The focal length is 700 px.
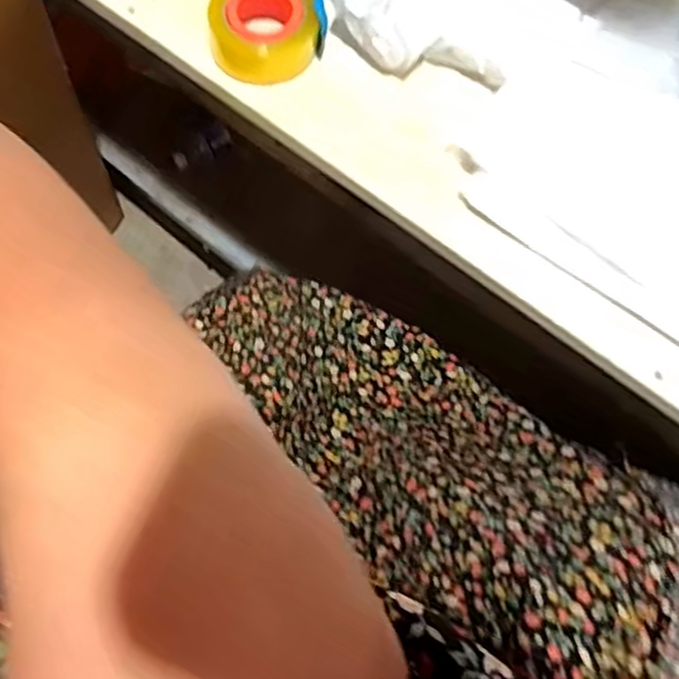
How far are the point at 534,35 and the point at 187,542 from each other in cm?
64.4

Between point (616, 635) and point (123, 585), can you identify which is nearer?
point (123, 585)

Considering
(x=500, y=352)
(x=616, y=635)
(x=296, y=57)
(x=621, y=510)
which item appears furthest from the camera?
(x=500, y=352)

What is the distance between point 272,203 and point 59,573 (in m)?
1.15

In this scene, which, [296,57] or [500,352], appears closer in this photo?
[296,57]

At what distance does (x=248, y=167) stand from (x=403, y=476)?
77.2 cm

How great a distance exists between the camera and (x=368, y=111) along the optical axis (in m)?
0.66

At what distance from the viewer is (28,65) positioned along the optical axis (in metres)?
0.73

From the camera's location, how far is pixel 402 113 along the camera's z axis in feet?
2.18

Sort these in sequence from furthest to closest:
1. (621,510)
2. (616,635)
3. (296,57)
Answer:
(296,57) > (621,510) > (616,635)

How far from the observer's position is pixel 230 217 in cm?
126.1

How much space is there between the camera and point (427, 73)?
673mm

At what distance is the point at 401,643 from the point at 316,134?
0.53m

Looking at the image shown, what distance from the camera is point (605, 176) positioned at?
62.6 cm

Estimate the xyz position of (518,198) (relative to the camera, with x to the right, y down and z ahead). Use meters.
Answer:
(0.158, -0.130, 0.649)

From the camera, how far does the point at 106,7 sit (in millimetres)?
661

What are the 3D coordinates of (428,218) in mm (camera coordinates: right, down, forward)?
(81, -116, 668)

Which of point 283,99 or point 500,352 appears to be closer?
point 283,99

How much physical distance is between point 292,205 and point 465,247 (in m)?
0.62

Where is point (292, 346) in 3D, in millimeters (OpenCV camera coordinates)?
(-47, 5, 679)

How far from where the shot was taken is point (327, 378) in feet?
2.36

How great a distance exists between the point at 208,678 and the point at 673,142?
0.60 m

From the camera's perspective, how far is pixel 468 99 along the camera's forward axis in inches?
26.07
